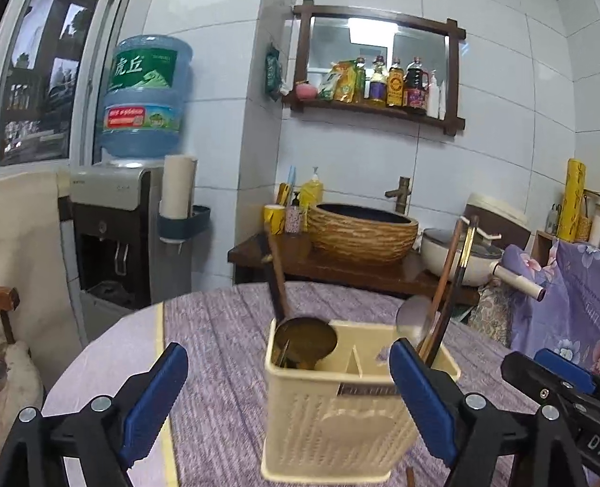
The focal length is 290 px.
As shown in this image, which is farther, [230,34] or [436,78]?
[436,78]

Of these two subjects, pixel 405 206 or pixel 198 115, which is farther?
pixel 405 206

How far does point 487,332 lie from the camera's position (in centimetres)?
74.6

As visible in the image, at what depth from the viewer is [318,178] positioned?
3.898ft

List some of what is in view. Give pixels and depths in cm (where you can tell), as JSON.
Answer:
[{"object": "metal spoon", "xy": [413, 316], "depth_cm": 22.4}, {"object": "water dispenser", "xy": [120, 240]}, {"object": "woven basin", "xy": [361, 230], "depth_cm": 81.5}, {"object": "ladle", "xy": [304, 342], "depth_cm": 20.3}, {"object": "white pan", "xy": [459, 254]}, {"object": "cream plastic utensil holder", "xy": [335, 425], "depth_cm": 18.1}]

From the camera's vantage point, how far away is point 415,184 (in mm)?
1150

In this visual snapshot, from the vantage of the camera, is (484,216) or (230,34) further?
(484,216)

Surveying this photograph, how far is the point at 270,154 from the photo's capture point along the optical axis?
3.740 feet

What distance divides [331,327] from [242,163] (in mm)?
787

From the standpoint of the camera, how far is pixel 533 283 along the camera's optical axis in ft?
1.99

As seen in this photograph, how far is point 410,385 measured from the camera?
9.0 cm

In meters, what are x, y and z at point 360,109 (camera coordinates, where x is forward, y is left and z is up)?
(1.070, -0.245, 0.541)

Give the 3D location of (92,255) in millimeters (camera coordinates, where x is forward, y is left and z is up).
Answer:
(763, 662, -27)

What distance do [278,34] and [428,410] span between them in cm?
123.3

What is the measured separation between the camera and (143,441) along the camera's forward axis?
61 mm

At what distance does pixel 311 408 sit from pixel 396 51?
1.34m

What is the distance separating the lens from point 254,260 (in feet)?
2.85

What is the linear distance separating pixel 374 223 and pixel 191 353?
605 millimetres
